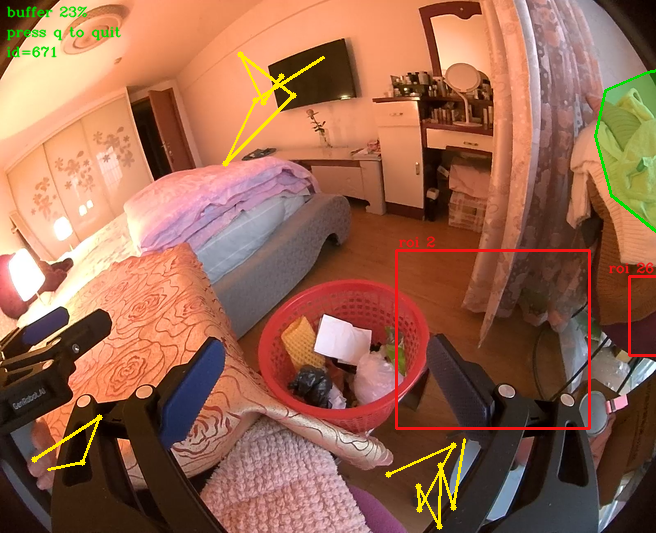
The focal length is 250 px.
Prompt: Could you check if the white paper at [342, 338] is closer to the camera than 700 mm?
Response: Yes

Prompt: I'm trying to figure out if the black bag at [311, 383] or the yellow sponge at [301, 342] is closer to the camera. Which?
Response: The black bag

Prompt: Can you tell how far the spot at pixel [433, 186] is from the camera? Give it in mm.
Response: 1468 mm

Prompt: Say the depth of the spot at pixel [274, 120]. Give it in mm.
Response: 2324 mm

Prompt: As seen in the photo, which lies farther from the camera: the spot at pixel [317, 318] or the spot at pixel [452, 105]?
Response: The spot at pixel [452, 105]

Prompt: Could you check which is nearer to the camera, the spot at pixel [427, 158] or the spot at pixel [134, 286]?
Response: The spot at pixel [134, 286]

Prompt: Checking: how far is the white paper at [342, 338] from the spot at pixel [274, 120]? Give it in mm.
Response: 2657 mm

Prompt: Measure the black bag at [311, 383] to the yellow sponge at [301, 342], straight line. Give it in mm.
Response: 63 mm

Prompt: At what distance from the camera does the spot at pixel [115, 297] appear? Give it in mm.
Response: 370 mm

